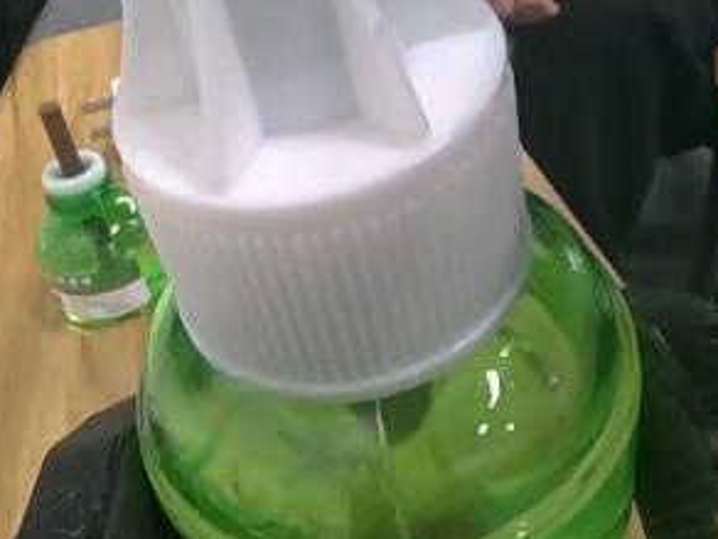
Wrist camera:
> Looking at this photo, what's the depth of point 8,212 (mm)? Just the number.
387
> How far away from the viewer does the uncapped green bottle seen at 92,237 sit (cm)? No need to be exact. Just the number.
31
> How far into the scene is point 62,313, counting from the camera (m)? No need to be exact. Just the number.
0.33
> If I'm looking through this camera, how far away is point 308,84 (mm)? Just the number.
60
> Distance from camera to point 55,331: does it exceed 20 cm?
yes
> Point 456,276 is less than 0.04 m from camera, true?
no
